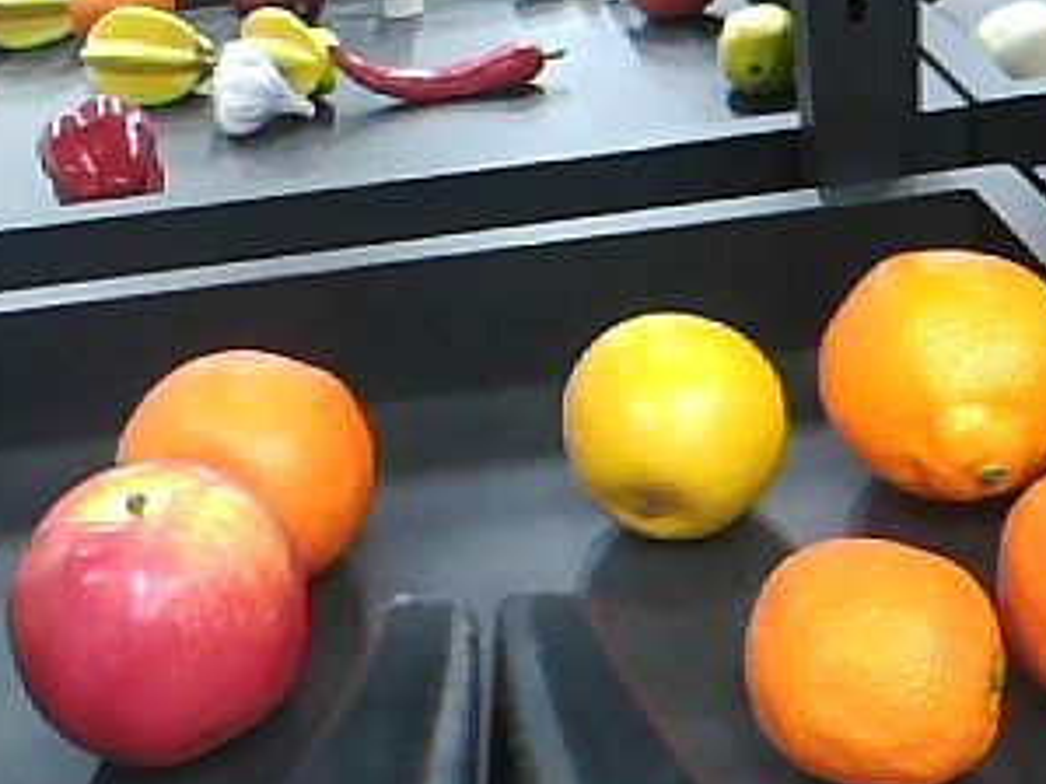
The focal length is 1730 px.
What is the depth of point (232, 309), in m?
0.780
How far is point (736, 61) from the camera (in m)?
1.128
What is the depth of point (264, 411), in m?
0.633
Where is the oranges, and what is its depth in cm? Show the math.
Position in the image: (876, 663)
Endpoints: (746, 666), (1005, 666)
Span in pixels = 1005 - 746 = 259 px
Real span ~ 7.2 cm
Distance from the camera = focal length * real span / span in pixels = 1730 * 7.2 / 259 = 48.1 cm
